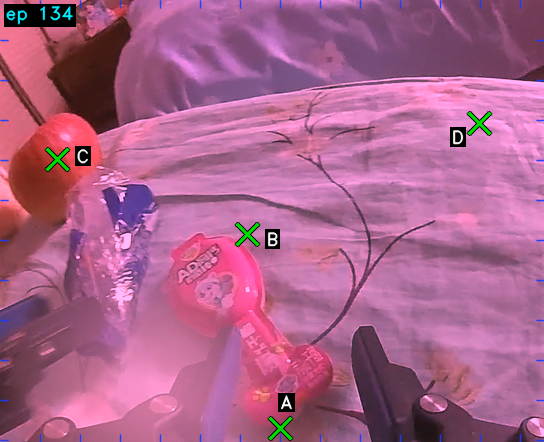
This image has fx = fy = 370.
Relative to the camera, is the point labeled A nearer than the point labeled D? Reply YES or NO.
YES

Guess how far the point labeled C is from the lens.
Maybe 25.0cm.

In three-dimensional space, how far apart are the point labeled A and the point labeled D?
Just about 18.8cm.

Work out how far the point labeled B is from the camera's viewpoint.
Maybe 19.1cm.

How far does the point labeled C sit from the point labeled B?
The distance is about 17.5cm.

